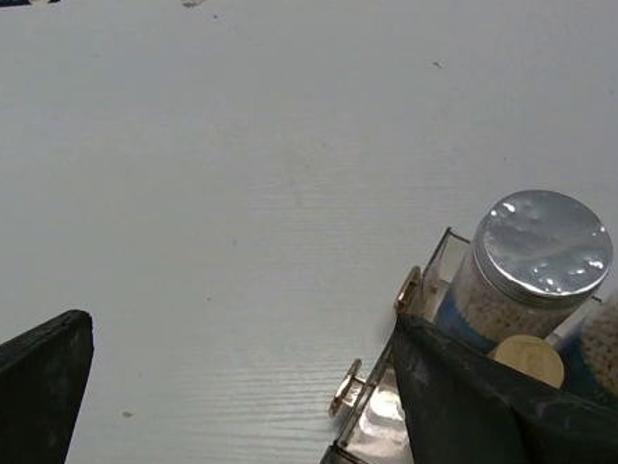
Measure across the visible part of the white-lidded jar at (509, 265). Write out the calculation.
True size: about 5.3 cm
Opposite edges: (471, 244), (580, 305)
Size in pixels = sqrt((580 - 471)^2 + (305 - 244)^2) = 125 px
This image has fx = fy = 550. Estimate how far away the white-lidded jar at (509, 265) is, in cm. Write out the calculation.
Distance = focal length * true size / size in pixels = 550 * 5.3 / 125 = 23.3 cm
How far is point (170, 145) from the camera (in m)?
0.493
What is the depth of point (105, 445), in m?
0.373
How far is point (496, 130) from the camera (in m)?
0.467
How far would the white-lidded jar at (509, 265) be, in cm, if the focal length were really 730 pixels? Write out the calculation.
Distance = focal length * true size / size in pixels = 730 * 5.3 / 125 = 31.0 cm
